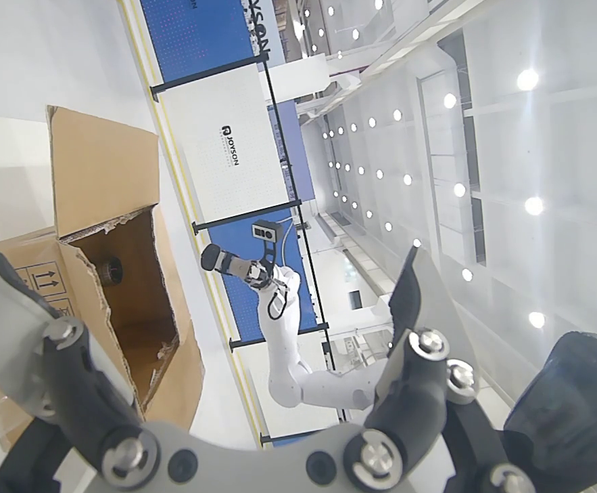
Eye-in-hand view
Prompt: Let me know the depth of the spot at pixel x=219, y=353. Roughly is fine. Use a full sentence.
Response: As far as I can tell, the spot at pixel x=219, y=353 is 3.4 meters from the camera.

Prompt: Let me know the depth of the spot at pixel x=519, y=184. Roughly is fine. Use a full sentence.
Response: As far as I can tell, the spot at pixel x=519, y=184 is 4.6 meters from the camera.

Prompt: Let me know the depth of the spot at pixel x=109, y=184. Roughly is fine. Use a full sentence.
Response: As far as I can tell, the spot at pixel x=109, y=184 is 0.4 meters from the camera.

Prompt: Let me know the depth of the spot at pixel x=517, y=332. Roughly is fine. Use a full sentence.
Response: As far as I can tell, the spot at pixel x=517, y=332 is 5.2 meters from the camera.

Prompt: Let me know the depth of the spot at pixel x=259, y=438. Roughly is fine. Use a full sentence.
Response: As far as I can tell, the spot at pixel x=259, y=438 is 4.2 meters from the camera.

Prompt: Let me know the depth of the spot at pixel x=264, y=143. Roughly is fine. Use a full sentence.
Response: As far as I can tell, the spot at pixel x=264, y=143 is 3.1 meters from the camera.

